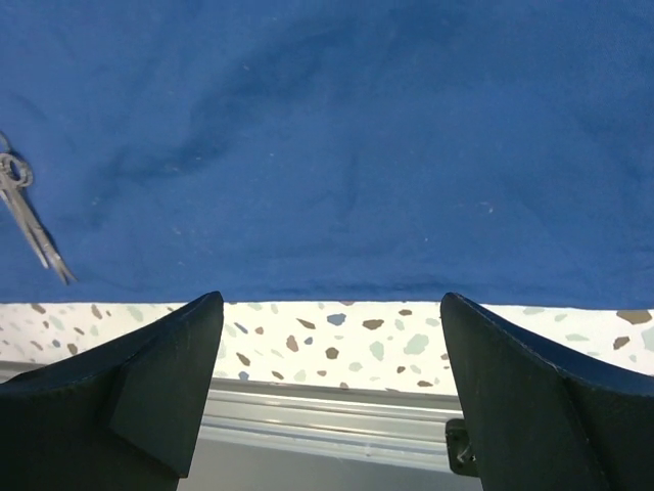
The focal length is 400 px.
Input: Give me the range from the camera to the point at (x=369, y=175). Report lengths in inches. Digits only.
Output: 10.4
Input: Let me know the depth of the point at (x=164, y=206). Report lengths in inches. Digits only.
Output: 12.7
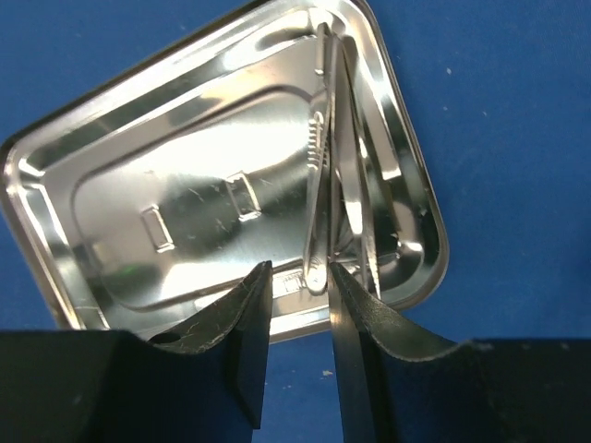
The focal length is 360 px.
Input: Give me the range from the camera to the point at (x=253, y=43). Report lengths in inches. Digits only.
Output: 7.0
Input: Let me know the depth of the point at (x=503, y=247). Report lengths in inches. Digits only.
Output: 6.8
